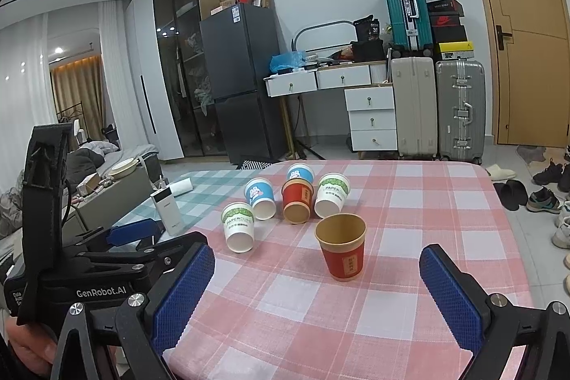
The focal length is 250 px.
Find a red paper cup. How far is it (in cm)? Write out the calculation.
Pixel: (340, 235)
Edge pixels: (336, 279), (342, 213)
Size in the image = √((342 - 336)² + (279 - 213)²) = 66 px
Real size ≈ 10.2 cm
Depth = focal length · real size / size in the image = 250 · 10.2 / 66 = 38.6 cm
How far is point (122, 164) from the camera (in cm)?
102.1
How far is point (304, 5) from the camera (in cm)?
193.3
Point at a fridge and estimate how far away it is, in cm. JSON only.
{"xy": [240, 40], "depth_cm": 178.5}
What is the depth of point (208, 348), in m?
0.264
